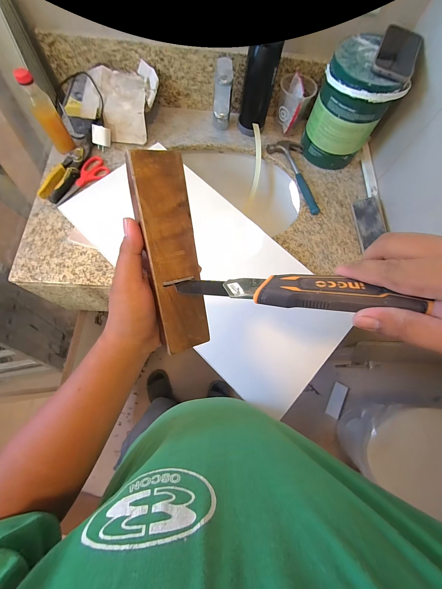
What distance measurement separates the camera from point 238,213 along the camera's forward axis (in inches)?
21.69

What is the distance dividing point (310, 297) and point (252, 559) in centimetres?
18.3

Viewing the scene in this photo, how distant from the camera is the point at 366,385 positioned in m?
1.185

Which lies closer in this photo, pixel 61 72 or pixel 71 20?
pixel 71 20

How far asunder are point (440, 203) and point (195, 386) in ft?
3.998

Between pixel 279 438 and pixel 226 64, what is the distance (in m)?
0.770

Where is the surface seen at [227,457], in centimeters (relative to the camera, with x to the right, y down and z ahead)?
(0.7, 16.8, 24.6)

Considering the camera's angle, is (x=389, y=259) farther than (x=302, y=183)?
No

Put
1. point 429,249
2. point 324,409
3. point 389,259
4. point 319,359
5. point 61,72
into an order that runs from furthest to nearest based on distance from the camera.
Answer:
point 324,409 → point 61,72 → point 319,359 → point 389,259 → point 429,249

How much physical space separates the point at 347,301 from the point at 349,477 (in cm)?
19.5

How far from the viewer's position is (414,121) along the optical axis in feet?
1.824

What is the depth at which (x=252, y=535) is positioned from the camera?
172mm

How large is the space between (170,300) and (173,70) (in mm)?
733

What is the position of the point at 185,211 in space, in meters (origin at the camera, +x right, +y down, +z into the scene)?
(-0.034, -0.080, 0.229)

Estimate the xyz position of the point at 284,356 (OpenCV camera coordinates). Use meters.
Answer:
(0.126, 0.123, 0.473)

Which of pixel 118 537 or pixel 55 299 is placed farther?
pixel 55 299

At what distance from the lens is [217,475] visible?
0.221 metres

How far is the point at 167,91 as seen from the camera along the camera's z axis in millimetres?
689

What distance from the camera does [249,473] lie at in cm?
22.8

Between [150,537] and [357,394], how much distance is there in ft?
4.452

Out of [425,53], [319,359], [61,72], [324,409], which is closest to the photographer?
[319,359]

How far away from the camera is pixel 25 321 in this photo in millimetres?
1010

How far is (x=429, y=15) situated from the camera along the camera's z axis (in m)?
0.529
